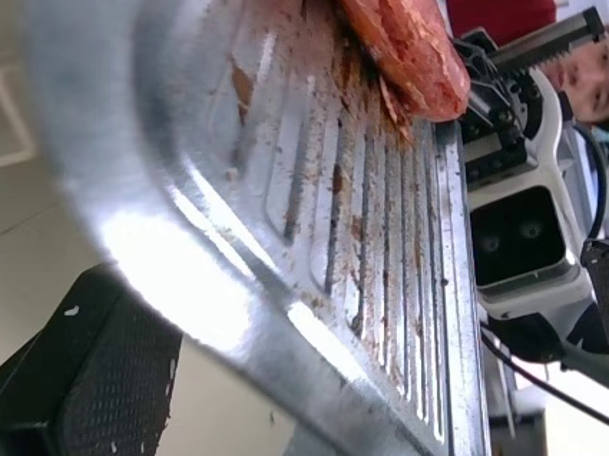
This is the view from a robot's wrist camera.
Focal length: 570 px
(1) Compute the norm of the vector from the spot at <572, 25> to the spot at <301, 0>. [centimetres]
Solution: 15.2
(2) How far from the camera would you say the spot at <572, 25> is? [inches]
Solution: 8.1
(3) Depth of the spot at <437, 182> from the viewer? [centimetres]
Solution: 15.5
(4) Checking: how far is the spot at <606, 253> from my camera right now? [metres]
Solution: 0.095
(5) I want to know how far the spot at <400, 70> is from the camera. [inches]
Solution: 4.9
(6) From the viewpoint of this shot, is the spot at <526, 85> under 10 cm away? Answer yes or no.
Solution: No.
